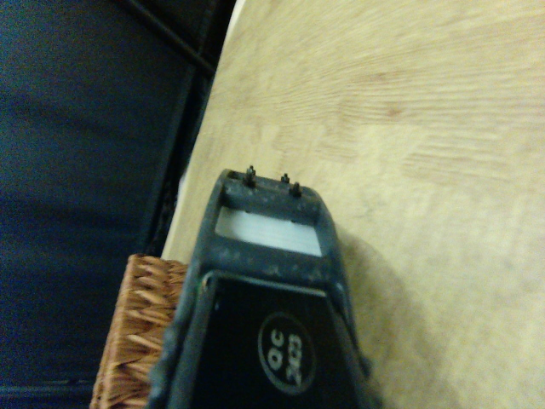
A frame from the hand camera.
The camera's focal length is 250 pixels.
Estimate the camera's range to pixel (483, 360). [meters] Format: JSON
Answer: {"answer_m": 0.062}
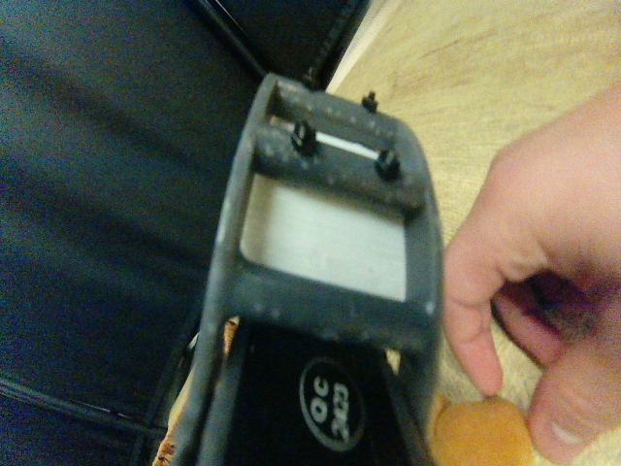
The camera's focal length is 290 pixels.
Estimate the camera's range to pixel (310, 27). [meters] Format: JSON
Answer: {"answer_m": 0.625}
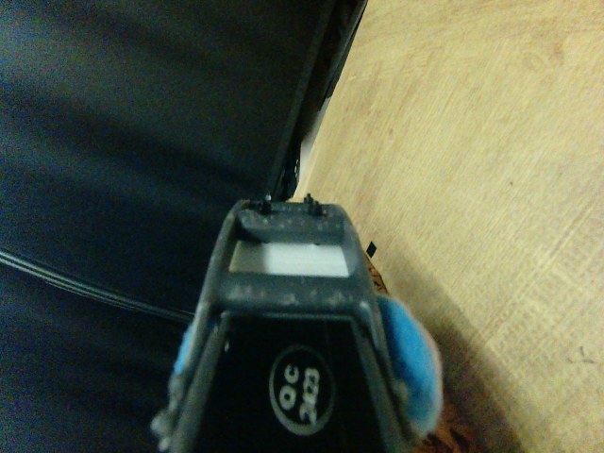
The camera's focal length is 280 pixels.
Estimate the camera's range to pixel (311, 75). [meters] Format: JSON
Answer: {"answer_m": 0.577}
